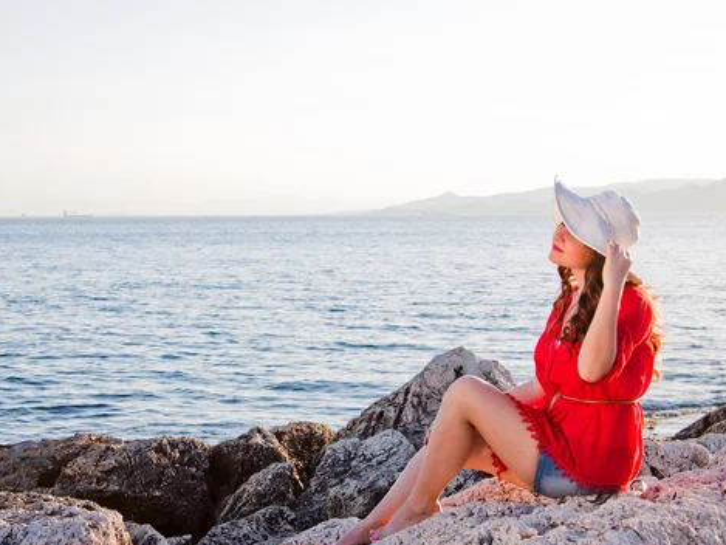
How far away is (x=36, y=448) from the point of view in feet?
30.7

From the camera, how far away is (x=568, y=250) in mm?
4693

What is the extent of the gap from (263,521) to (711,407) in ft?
35.6

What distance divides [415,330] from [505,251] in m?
52.4

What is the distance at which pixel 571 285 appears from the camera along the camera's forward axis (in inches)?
193

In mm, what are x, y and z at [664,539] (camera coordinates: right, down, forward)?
(1093, 967, 3703)

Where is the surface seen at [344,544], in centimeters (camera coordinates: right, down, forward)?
(-9, 129, 482)

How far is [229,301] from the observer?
128ft

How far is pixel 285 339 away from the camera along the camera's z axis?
26.8m

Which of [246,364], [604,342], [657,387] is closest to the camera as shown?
[604,342]

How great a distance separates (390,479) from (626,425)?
294 centimetres

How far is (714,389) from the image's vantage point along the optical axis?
18100mm

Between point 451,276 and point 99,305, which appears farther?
point 451,276

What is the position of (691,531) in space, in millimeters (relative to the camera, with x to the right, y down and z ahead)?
(1212, 958, 3780)

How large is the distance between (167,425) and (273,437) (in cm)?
722

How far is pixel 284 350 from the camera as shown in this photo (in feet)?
81.1

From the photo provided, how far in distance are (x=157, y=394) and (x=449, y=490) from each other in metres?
13.0

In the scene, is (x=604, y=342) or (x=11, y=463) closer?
(x=604, y=342)

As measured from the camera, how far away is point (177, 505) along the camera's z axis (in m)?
8.32

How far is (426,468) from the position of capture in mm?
4859

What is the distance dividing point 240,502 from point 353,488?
1.09 metres

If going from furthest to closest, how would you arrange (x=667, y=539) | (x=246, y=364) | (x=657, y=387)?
(x=246, y=364)
(x=657, y=387)
(x=667, y=539)

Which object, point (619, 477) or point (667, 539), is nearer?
point (667, 539)
